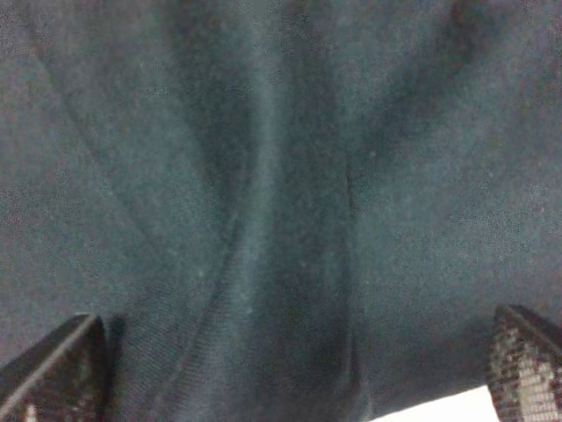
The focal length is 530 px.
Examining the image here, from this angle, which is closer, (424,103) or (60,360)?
(60,360)

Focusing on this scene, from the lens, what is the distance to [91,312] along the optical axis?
124 mm

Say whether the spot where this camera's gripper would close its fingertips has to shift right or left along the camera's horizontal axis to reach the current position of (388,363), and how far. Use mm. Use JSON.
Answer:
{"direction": "right", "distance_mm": 25}

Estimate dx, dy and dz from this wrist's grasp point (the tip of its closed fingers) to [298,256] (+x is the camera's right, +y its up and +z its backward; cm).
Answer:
(0.1, 1.9, -0.7)

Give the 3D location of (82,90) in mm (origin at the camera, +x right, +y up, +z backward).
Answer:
(-47, 29, -128)

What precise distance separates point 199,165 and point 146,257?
25mm

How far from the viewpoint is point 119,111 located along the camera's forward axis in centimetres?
12.8

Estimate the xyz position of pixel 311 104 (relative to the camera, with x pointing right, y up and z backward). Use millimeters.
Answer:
(7, 26, -131)

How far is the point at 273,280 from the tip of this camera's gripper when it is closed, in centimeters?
1.5

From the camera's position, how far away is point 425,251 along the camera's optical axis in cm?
13.7

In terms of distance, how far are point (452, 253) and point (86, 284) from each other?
0.296 ft

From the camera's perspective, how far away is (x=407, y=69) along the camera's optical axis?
5.34 inches

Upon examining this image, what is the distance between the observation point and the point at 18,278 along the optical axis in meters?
0.121

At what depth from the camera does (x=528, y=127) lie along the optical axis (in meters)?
0.141

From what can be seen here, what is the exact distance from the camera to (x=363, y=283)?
0.445ft

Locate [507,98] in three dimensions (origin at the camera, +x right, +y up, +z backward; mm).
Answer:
(58, 29, -140)

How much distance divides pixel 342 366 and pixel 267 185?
0.049m

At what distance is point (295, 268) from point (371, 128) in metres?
0.040

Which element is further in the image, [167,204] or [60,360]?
[167,204]

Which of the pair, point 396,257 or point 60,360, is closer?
point 60,360

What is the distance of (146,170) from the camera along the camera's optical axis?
0.127 metres

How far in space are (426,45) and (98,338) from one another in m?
0.104

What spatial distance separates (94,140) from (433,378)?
104mm

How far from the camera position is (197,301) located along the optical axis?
0.124 meters
